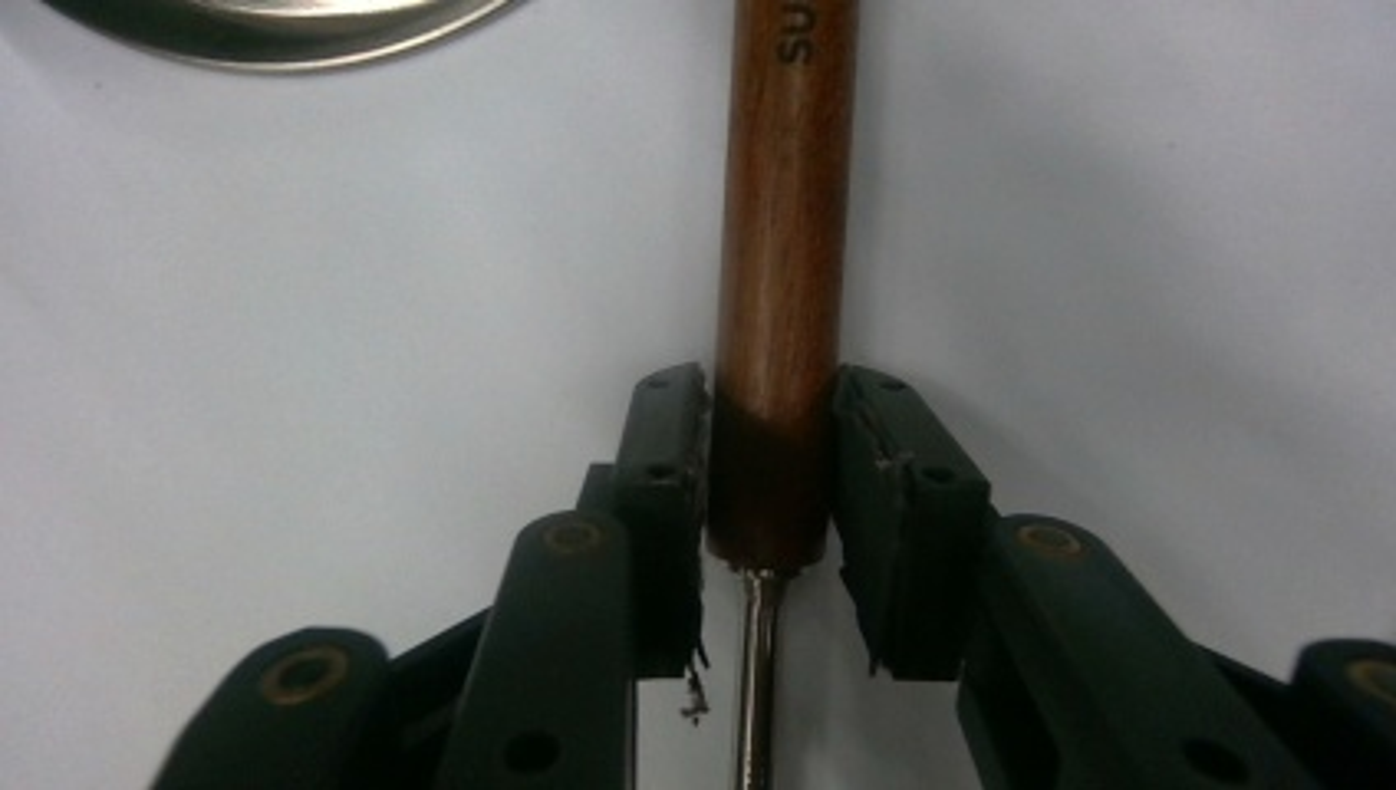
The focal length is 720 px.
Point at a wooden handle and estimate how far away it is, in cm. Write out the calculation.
Location: (788, 248)
Edges: (723, 280), (841, 287)
Size in pixels = √((841 - 723)² + (287 - 280)²) = 118 px
Real size ≈ 1.5 cm
Depth = focal length · real size / size in pixels = 720 · 1.5 / 118 = 9.2 cm
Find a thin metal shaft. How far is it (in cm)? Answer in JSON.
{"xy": [755, 692], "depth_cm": 9.4}
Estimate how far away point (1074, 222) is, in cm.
11.0
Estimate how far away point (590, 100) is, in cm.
11.4
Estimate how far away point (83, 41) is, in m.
0.120
